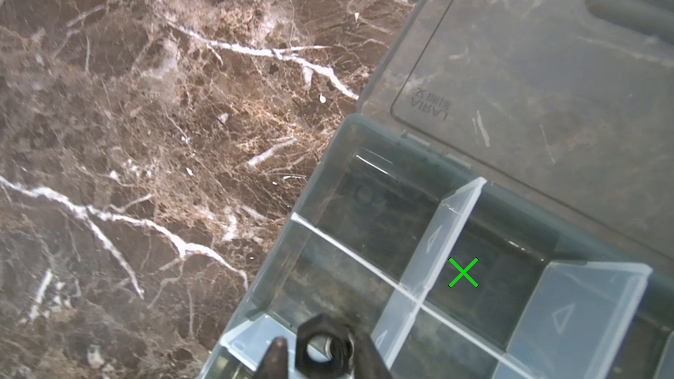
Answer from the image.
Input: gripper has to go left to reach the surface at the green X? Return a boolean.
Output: false
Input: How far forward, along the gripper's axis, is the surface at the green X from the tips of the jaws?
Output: 7 centimeters
